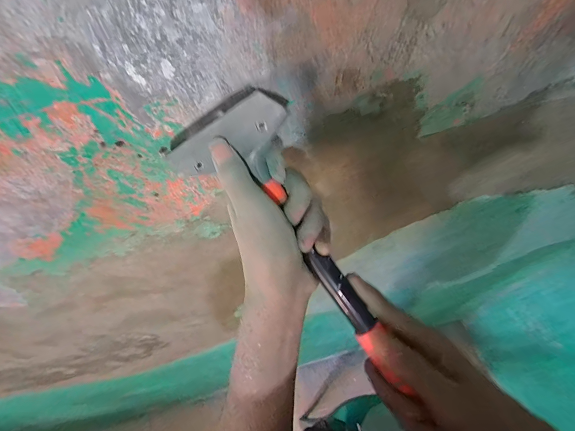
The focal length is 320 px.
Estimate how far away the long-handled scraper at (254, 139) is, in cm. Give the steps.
Endpoints: (161, 148), (414, 394)
Real size: about 27.8 cm
Size in the image = sqrt((414 - 161)^2 + (394 - 148)^2) = 353 px
Distance = focal length * real size / size in the image = 320 * 27.8 / 353 = 25.2 cm
